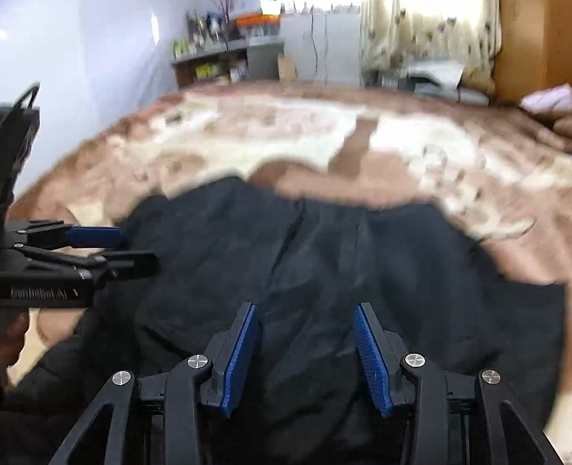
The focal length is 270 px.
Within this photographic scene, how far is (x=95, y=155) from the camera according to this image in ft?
2.12

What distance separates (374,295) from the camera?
17.3 centimetres

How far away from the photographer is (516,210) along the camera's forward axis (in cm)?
30.5

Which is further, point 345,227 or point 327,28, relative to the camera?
point 327,28

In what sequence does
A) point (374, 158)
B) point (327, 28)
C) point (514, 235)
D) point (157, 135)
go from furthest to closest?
1. point (327, 28)
2. point (157, 135)
3. point (374, 158)
4. point (514, 235)

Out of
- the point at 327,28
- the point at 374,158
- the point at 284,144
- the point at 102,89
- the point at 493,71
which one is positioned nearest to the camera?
the point at 374,158

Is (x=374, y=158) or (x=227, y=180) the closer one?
(x=227, y=180)

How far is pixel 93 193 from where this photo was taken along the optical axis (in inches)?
19.26

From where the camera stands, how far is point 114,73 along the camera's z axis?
118.1cm

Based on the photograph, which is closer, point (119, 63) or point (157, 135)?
point (157, 135)

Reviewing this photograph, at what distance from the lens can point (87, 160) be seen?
623mm

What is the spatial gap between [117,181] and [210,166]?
0.24 meters

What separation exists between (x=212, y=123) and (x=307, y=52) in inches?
50.96

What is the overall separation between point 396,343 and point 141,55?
2010 mm

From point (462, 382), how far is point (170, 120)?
0.96m

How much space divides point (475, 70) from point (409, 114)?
3.072 ft

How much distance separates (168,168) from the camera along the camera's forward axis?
20.06 inches

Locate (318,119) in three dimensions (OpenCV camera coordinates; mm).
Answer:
(78, -289, 632)

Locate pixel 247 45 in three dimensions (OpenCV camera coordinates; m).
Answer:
(-0.252, -1.116, 1.294)

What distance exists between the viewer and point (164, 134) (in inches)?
27.33

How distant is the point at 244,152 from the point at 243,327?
0.46 m

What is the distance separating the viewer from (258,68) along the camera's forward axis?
1.43 m

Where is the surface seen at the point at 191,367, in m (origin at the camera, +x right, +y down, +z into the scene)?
(-0.031, 0.043, 0.075)
